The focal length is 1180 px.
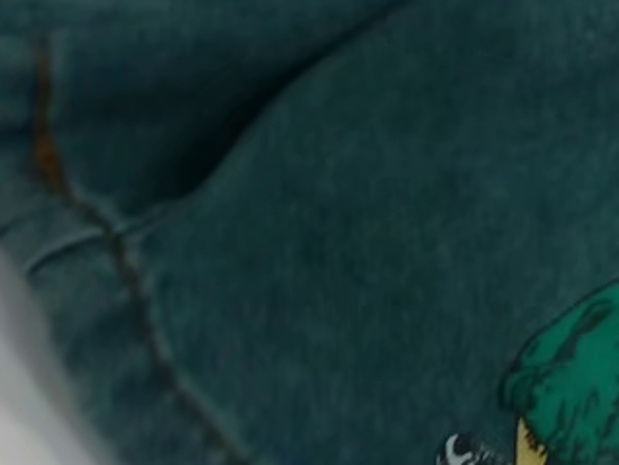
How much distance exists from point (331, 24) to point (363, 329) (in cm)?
6.3

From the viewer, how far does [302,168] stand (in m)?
0.229

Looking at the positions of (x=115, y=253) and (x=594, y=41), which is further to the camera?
(x=594, y=41)

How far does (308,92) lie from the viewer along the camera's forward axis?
0.234 m

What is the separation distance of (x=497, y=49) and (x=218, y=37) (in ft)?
0.203

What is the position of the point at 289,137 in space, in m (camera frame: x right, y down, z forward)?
(-0.004, -0.018, 0.230)

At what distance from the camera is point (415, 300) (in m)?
0.227

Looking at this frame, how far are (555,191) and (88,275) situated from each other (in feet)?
0.325

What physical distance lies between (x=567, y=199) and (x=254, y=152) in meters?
0.069

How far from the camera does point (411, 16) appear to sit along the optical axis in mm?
248

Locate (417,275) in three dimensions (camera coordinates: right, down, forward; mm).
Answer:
(21, 8, 229)

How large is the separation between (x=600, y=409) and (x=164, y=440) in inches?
3.42

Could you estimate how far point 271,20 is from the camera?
23.7 cm

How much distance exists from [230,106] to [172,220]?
0.026m

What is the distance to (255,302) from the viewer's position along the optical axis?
0.219m

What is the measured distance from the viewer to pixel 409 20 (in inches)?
9.75

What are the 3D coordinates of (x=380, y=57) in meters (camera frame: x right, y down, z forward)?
(0.015, -0.036, 0.242)

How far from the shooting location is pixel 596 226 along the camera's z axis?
249 mm

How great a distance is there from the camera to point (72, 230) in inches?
8.43
